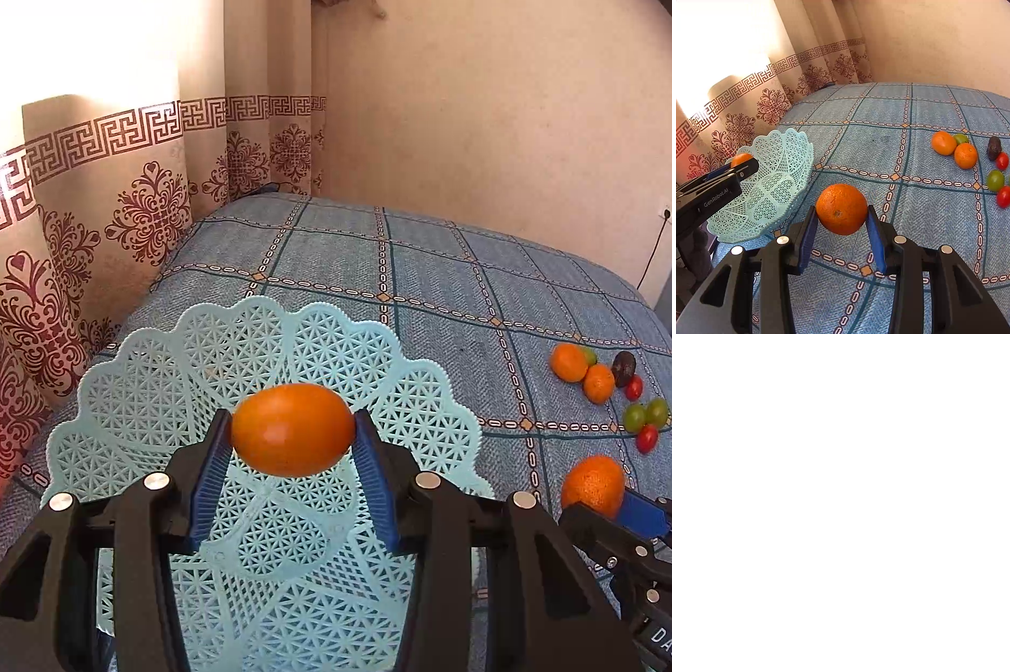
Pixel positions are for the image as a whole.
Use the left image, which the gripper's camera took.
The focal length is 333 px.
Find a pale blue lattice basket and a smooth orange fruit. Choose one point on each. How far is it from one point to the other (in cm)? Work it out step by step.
Pale blue lattice basket: at (164, 381), depth ≈ 19.9 cm
Smooth orange fruit: at (293, 428), depth ≈ 10.3 cm
Offset in the image plane ≈ 8.0 cm
Depth offset = 19.9 - 10.3 = 9.6 cm
Distance = √(offset in the image plane² + depth offset²) = √(8.0² + 9.6²) = 12.5 cm
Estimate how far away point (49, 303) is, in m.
0.199
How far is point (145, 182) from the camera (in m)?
0.336
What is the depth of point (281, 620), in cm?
11.3
